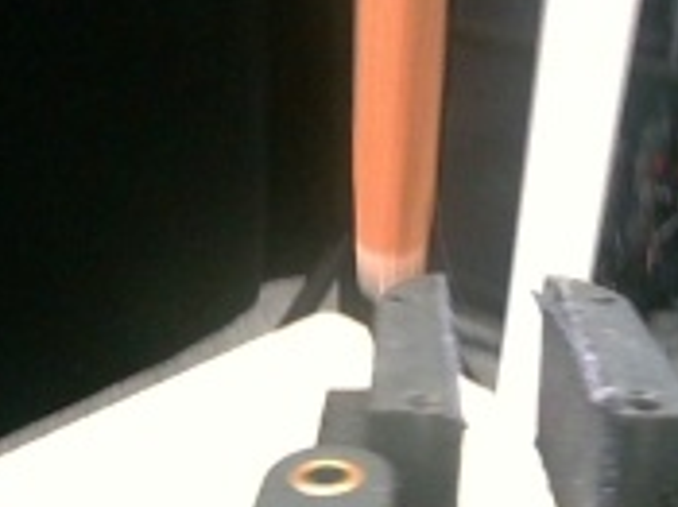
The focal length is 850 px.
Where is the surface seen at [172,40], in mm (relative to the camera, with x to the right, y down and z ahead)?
(-264, -343, 1413)

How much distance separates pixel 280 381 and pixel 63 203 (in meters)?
0.800

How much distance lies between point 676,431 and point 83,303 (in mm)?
1456

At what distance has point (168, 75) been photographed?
1428mm

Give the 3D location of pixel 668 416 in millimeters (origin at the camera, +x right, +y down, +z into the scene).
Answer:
(29, 14, 71)

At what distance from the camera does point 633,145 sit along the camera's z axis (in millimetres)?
1880

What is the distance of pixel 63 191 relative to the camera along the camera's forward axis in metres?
1.363

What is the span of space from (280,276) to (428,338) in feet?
5.550

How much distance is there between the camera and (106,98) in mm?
1364

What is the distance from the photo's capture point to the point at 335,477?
0.073 metres

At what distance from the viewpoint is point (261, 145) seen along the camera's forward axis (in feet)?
5.317

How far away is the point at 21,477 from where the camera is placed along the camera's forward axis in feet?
1.939

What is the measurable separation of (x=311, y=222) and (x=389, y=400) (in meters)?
1.714

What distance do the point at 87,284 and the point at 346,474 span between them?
1.436 m

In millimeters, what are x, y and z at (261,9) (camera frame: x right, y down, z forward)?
(-130, -426, 1516)

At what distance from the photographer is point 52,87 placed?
1295mm

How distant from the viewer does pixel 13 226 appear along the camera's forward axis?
1325 mm
